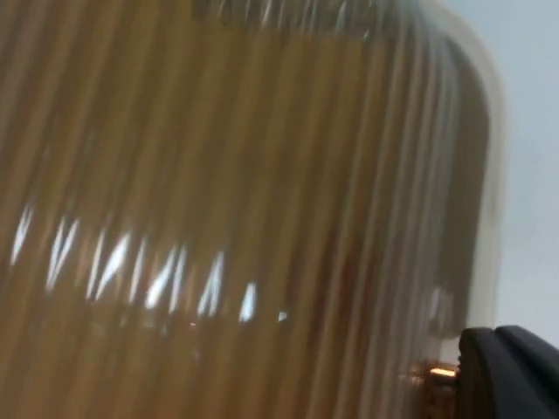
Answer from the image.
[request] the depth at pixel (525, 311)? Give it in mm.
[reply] 286mm
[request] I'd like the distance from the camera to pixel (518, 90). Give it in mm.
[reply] 319mm
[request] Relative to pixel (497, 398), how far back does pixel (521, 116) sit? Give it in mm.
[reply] 225mm
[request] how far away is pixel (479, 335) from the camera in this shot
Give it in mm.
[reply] 113mm
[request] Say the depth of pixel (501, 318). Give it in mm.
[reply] 288mm
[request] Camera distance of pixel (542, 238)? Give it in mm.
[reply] 293mm
